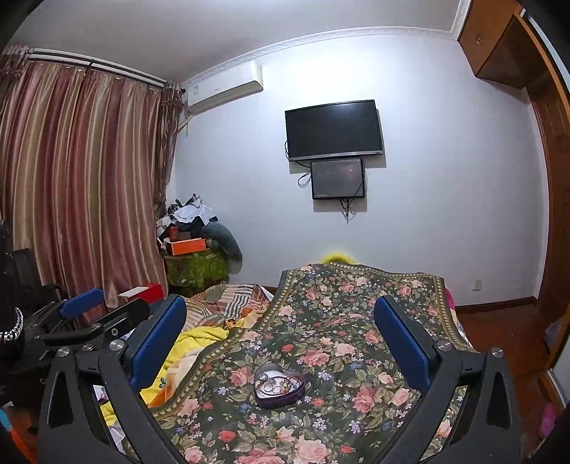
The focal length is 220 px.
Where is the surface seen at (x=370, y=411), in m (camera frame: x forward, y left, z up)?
(0.270, -0.152, -0.308)

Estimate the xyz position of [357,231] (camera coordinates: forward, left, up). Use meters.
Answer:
(1.631, -0.547, 0.007)

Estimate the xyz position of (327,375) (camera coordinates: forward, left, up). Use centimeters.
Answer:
(37.1, -8.8, -28.4)

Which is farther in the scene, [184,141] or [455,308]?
[184,141]

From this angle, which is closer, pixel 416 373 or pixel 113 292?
pixel 416 373

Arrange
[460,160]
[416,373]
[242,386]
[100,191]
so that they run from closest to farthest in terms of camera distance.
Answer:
[416,373]
[242,386]
[460,160]
[100,191]

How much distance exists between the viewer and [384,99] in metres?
1.387

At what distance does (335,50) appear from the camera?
4.721ft

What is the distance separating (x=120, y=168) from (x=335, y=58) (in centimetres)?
211.3

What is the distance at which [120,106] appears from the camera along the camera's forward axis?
1401 millimetres

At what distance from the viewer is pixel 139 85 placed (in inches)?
61.64

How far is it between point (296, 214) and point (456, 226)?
1.303 metres

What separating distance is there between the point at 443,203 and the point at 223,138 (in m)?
1.992

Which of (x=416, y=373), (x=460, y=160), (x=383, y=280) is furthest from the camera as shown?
(x=460, y=160)

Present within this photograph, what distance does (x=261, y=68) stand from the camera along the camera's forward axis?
1694 millimetres

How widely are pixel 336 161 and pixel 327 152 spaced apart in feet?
0.310

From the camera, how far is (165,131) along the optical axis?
6.392ft

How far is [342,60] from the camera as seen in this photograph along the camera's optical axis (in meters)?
1.437

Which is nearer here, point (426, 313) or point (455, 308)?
point (426, 313)

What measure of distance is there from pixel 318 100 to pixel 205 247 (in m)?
1.514

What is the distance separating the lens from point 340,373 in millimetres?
374

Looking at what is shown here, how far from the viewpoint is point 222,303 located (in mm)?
1180

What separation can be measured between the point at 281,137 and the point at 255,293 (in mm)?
1246
